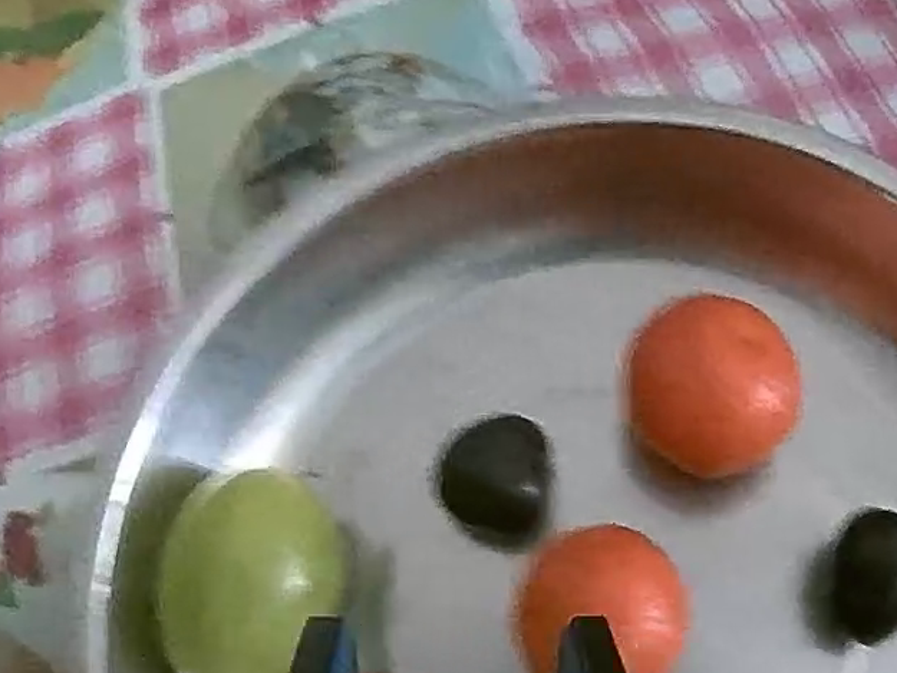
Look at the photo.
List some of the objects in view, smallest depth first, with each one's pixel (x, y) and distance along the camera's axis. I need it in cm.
- orange fruit: [714, 388], 17.2 cm
- black fruit: [494, 477], 18.8 cm

